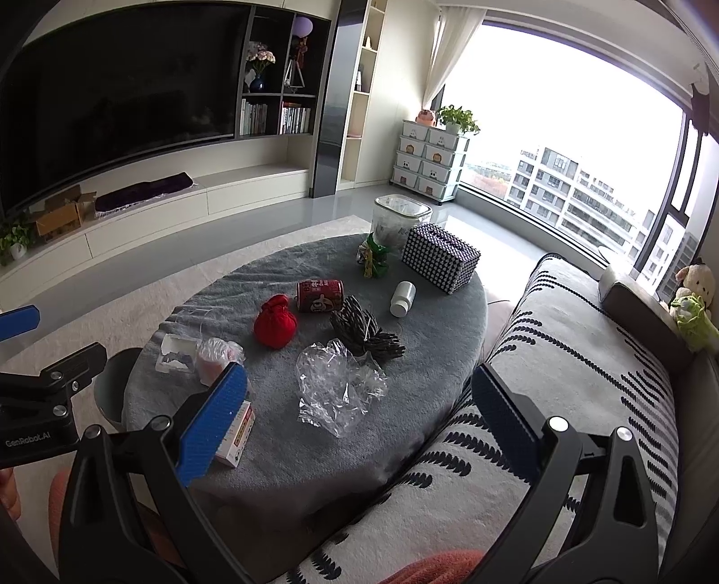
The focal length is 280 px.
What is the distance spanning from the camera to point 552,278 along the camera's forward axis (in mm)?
855

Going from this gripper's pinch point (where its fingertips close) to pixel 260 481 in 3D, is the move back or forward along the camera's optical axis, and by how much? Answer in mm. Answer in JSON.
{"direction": "forward", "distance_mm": 157}

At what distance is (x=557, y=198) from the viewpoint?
2.271 m

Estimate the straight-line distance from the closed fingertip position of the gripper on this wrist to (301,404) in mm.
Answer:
282

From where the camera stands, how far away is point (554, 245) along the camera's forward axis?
2.262m

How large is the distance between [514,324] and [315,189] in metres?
1.961

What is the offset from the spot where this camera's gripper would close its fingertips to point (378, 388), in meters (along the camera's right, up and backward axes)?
(0.030, -0.122, -0.295)

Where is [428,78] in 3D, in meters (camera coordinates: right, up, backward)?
(0.780, 2.371, -2.373)

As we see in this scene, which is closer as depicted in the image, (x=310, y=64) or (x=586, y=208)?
(x=310, y=64)

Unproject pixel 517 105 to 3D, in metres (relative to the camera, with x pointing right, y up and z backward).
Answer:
(1.679, 1.947, -2.093)

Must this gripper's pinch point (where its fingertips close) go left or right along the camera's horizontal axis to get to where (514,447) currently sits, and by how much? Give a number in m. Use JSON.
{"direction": "right", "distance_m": 0.049}

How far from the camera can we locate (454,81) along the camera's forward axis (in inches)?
94.10

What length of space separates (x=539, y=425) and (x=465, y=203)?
3104mm

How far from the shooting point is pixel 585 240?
2.198m

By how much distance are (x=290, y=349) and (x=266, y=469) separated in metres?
0.225

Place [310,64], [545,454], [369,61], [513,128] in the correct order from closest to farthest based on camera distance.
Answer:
1. [545,454]
2. [310,64]
3. [369,61]
4. [513,128]

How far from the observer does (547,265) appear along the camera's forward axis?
983mm

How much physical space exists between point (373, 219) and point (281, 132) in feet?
4.789

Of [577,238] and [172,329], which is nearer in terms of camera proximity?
[172,329]

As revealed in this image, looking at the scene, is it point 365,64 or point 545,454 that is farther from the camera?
point 365,64

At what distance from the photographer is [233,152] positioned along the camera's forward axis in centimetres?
184.5

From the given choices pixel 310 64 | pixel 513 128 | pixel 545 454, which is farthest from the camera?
pixel 513 128

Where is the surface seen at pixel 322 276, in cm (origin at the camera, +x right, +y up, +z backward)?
(-8.7, 3.1, -66.8)

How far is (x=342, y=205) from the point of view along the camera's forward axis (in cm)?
220.9

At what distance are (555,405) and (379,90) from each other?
8.858 ft

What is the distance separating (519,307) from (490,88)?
2786mm

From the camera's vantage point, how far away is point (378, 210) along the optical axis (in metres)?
0.771
